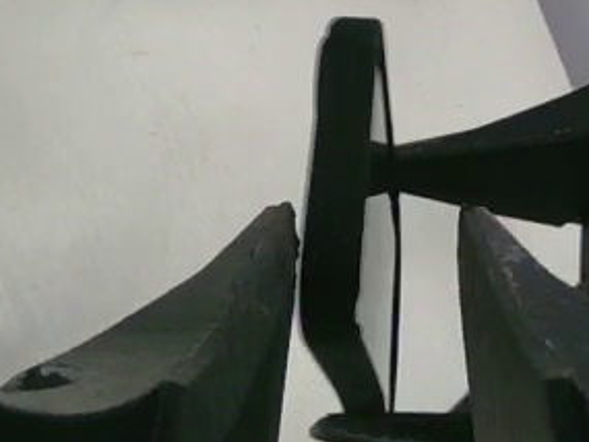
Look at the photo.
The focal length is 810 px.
how far apart the point at (583, 242) and the point at (238, 186)
Measure in inches. Leave out the unit. Answer: 9.2
Say how far the point at (416, 116) is from the point at (5, 358). Measure in inches. Leave out the unit. Answer: 13.4
How much distance separates the camera from the point at (515, 242)? Measure in inches. Leave out the unit. Answer: 4.7
Please determine how far apart the point at (32, 38) and the point at (515, 242) are. Measure in inches. Leave out the unit. Answer: 12.8
For this image, determine the depth of the point at (32, 38). Measure in inches. Leave out the unit. Answer: 15.3
depth from camera for the point at (238, 186)
Measure in inches. Leave out the unit. Answer: 17.9
How far off is the point at (416, 116) from whoever took this picture? Measure in inches. Leave out the unit. Answer: 23.2
quick q: the point at (583, 242) under 20 in from the cam? Answer: yes
